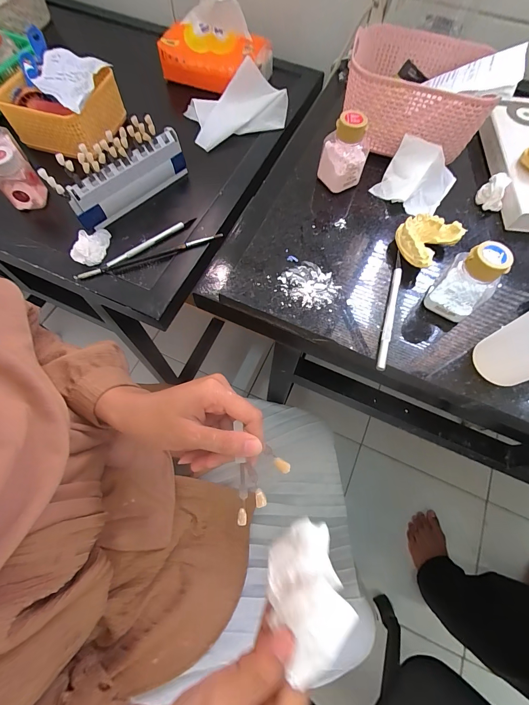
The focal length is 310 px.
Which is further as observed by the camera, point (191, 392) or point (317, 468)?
point (317, 468)

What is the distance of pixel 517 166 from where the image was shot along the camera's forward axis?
1.223 ft

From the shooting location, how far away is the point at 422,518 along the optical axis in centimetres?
92.7

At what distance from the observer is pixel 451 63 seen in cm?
38.3

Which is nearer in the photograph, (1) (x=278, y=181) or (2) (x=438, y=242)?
(2) (x=438, y=242)

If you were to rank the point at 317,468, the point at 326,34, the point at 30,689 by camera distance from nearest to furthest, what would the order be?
the point at 30,689 < the point at 317,468 < the point at 326,34

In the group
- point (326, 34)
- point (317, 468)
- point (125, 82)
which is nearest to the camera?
point (317, 468)

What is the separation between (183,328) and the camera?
3.340 feet

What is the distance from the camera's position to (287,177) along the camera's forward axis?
0.408m

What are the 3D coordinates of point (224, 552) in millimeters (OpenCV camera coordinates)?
(-53, 267, 412)

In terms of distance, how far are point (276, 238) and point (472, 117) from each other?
251 millimetres

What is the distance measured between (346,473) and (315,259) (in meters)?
0.882

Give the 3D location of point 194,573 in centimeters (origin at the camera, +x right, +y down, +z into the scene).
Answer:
(-8.7, 27.4, 38.4)

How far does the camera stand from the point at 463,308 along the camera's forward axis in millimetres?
293

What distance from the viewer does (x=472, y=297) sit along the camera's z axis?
0.296 m

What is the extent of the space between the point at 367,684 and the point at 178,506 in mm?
756

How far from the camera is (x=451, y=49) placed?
1.237ft

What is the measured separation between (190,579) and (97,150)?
0.550m

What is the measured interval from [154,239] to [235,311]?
0.632ft

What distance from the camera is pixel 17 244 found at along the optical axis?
0.430m

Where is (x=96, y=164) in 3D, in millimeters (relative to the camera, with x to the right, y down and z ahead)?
(-218, -243, 401)

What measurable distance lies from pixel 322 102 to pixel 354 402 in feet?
1.479

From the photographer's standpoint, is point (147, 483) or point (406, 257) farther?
point (147, 483)
